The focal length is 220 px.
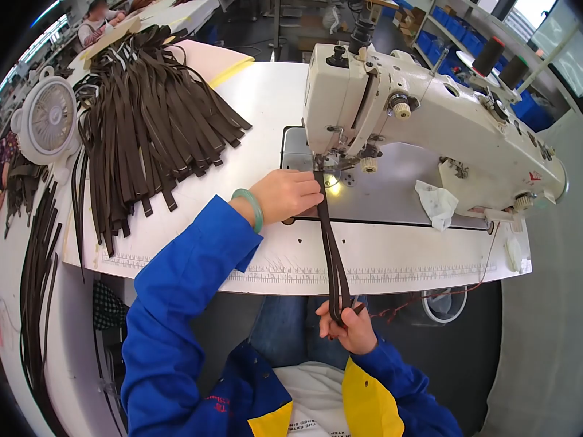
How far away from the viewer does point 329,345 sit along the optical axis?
44.6 cm

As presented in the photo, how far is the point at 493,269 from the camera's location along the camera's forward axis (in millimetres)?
327

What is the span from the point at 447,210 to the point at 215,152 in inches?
17.19

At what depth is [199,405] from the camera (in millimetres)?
174

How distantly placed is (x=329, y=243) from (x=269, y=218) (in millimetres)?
98

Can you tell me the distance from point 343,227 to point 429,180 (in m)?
0.227

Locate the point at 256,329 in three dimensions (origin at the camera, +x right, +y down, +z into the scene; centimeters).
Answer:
(-8.7, 26.0, 47.5)

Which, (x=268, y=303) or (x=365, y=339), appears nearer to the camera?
(x=365, y=339)

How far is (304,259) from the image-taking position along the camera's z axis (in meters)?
0.325

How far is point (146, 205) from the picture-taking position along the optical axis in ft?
1.088

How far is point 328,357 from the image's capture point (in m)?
0.431

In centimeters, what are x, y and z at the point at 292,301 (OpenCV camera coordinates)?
(0.1, 19.9, 50.9)

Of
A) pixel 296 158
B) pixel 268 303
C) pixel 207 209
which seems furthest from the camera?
pixel 268 303

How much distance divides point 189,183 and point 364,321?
1.160 feet

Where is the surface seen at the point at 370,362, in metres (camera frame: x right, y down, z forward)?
(0.122, 0.230, 0.286)

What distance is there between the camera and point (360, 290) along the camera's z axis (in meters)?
0.315

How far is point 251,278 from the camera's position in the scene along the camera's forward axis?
0.312 metres

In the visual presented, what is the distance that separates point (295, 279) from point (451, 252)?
29.3 cm

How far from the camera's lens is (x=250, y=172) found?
363 millimetres

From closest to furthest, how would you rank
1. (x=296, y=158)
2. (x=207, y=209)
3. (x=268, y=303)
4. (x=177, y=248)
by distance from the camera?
1. (x=177, y=248)
2. (x=207, y=209)
3. (x=296, y=158)
4. (x=268, y=303)

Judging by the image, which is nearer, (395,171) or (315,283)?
(315,283)

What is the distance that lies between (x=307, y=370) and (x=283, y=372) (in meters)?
0.048
